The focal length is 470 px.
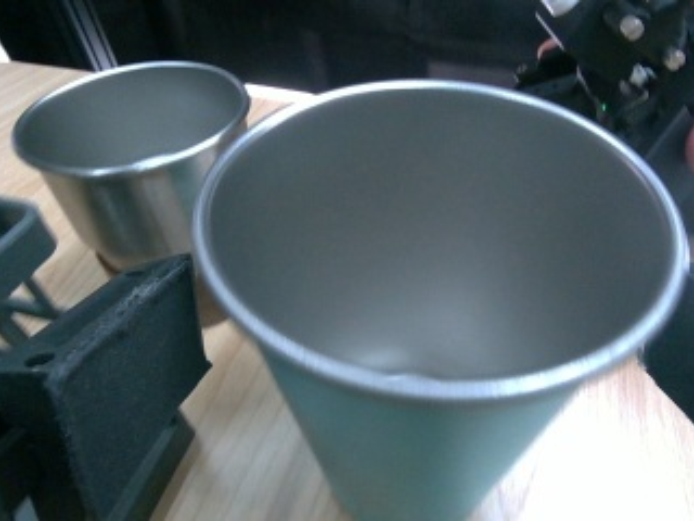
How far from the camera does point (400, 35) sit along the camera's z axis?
1.057 metres

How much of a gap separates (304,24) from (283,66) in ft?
0.460

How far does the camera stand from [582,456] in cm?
15.8

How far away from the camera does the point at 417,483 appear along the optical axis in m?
0.089

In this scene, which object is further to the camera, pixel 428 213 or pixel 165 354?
pixel 428 213

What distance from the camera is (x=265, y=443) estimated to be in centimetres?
17.0

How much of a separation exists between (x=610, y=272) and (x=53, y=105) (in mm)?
191

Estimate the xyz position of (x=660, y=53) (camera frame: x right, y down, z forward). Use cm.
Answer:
(11.1, -7.3, 15.8)

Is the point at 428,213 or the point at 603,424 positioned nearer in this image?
the point at 428,213

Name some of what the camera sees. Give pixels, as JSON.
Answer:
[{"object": "steel cup", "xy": [131, 153]}]

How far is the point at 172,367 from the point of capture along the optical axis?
80 millimetres

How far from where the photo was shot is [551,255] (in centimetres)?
11.2

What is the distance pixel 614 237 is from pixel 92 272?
0.227m

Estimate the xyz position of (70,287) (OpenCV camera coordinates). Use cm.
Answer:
(-12.8, 1.3, 22.8)

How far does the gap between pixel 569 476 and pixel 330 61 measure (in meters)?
1.182

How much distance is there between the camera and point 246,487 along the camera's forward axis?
6.30 inches

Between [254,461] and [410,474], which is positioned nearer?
[410,474]

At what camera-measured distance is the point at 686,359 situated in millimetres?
77
